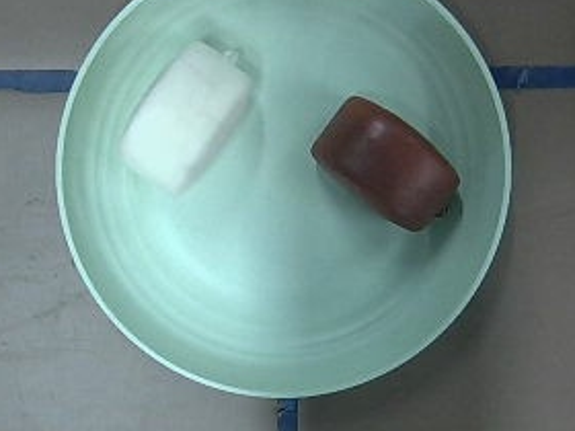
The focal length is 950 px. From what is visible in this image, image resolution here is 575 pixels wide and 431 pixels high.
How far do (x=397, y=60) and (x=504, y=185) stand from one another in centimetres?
7.2

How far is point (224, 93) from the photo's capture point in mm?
414

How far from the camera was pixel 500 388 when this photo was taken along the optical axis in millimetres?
460

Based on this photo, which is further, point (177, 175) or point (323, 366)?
point (323, 366)

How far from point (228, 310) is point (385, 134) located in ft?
0.360

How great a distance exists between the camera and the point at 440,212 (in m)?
0.416

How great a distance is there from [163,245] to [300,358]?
8.2cm

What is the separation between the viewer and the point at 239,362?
0.435 meters

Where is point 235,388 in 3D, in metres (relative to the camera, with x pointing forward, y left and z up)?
(0.422, 0.024, -0.078)

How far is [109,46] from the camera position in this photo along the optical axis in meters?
0.405

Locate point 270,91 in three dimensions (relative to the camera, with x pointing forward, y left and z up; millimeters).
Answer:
(431, 8, 55)

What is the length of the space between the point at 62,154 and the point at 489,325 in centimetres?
21.3

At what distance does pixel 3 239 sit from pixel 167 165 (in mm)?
95

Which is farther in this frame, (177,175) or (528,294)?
(528,294)

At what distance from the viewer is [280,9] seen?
1.384 ft

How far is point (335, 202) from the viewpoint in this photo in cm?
44.0

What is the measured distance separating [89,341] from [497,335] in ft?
0.641

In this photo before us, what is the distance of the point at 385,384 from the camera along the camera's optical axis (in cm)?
45.8

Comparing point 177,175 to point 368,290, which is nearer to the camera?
point 177,175

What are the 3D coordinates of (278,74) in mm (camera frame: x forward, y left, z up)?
(431, 4, 62)

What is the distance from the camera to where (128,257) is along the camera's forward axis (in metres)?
0.431
